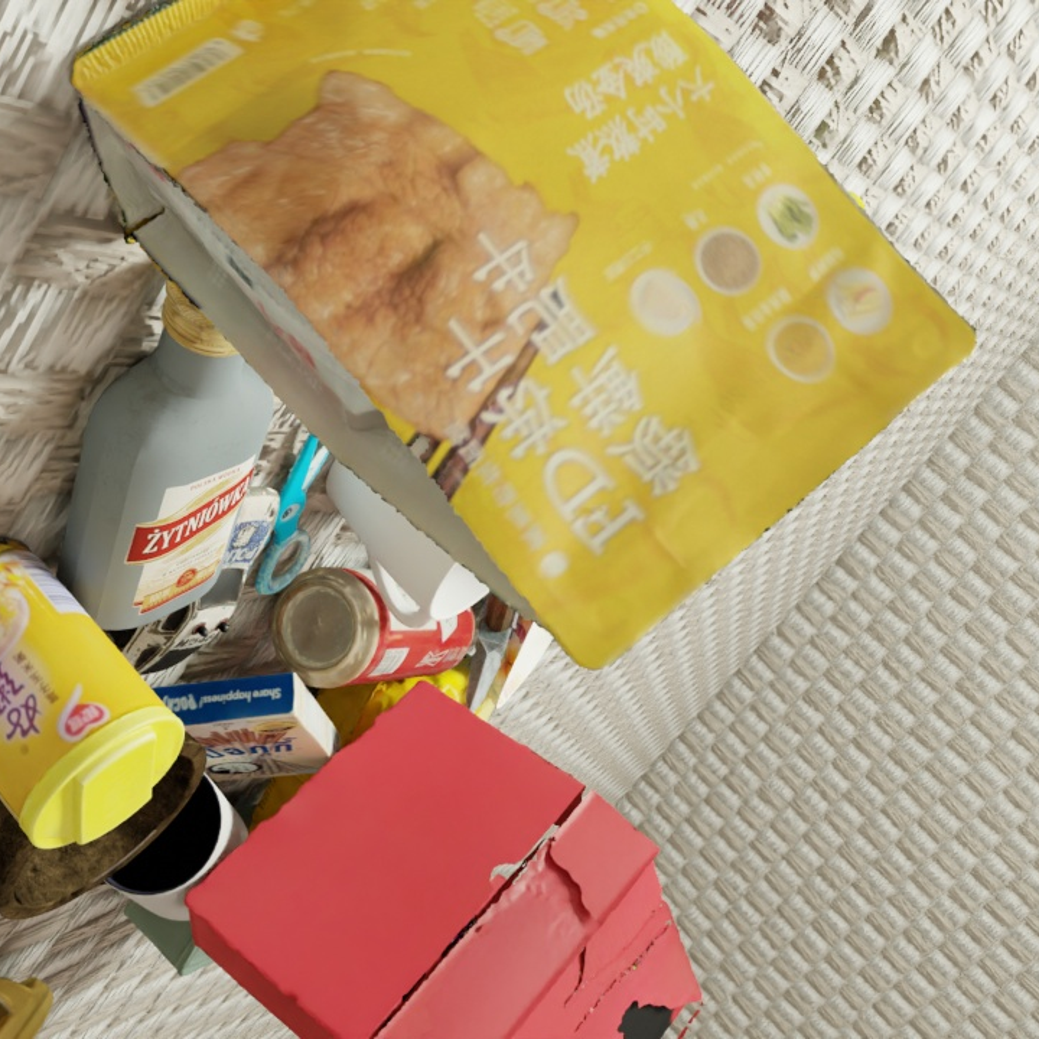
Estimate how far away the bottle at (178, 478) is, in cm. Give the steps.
Edge pixels: (213, 326), (105, 630)
Real size ~ 12.3 cm
Apparent size = sqrt((213 - 105)**2 + (630 - 326)**2) = 323 px
Focal length ~ 1320 px
Depth = focal length * real size / apparent size = 1320 * 12.3 / 323 = 50.3 cm
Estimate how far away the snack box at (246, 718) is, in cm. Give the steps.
Edge pixels: (156, 689), (337, 748)
Real size ~ 11.0 cm
Apparent size = sqrt((337 - 156)**2 + (748 - 689)**2) = 190 px
Depth = focal length * real size / apparent size = 1320 * 11.0 / 190 = 76.4 cm
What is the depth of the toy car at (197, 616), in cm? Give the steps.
Edge pixels: (279, 499), (127, 659)
Real size ~ 10.2 cm
Apparent size = sqrt((279 - 127)**2 + (659 - 499)**2) = 221 px
Depth = focal length * real size / apparent size = 1320 * 10.2 / 221 = 60.9 cm
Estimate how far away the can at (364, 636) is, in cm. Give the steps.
Edge pixels: (273, 641), (474, 614)
Real size ~ 12.2 cm
Apparent size = sqrt((474 - 273)**2 + (641 - 614)**2) = 203 px
Depth = focal length * real size / apparent size = 1320 * 12.2 / 203 = 79.3 cm
